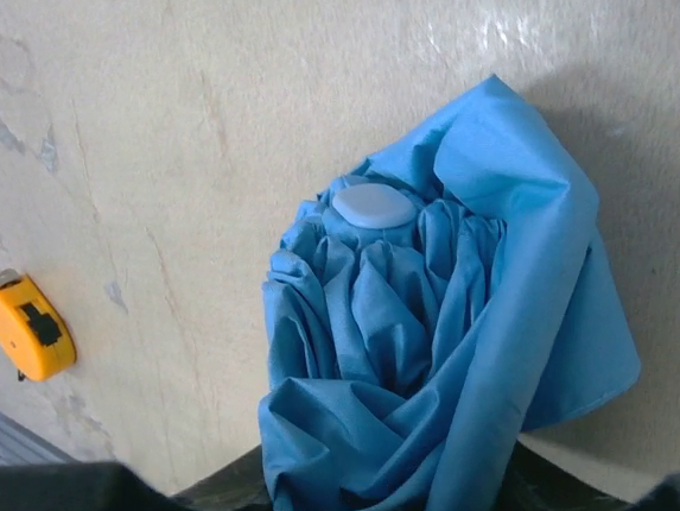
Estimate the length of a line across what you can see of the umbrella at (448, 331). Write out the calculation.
Actual size ≈ 6.5 cm
Edges: (264, 469), (595, 223)
Size in the image = √((595 − 264)² + (469 − 223)²) = 412 px
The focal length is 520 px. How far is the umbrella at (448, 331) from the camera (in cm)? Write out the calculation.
Depth = focal length × actual size ÷ size in the image = 520 × 6.5 ÷ 412 = 8.2 cm
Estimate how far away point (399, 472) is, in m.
0.081
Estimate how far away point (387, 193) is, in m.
0.109
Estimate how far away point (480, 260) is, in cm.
9.6
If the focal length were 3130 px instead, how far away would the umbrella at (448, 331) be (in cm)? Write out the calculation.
Depth = focal length × actual size ÷ size in the image = 3130 × 6.5 ÷ 412 = 49.4 cm
